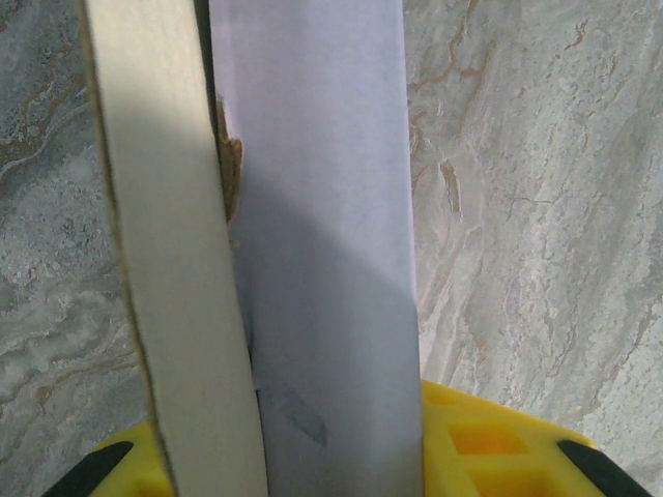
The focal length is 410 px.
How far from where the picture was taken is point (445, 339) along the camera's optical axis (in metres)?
0.197

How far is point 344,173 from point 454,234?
14.4 centimetres

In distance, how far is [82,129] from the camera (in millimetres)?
192

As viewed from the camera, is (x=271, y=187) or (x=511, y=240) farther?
(x=511, y=240)

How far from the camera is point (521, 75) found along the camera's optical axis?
188 mm

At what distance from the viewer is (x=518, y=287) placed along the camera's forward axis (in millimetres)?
195

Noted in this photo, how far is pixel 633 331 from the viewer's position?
0.196 meters

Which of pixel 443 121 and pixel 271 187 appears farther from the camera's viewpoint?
pixel 443 121

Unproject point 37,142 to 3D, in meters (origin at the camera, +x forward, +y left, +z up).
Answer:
(0.193, 0.143, 0.051)

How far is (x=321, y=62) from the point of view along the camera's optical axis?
0.194ft

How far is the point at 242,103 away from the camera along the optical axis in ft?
0.198

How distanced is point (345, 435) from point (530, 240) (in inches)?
6.40

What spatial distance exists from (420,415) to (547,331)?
15.8 centimetres

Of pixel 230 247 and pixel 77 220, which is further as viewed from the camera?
pixel 77 220

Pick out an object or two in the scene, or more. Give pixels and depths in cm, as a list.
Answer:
- lavender paper box (322, 207): 6.0 cm

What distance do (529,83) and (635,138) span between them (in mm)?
56

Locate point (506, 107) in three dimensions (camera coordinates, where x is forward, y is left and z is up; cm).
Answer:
(18.9, -7.9, 6.6)

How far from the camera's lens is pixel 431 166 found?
191 mm
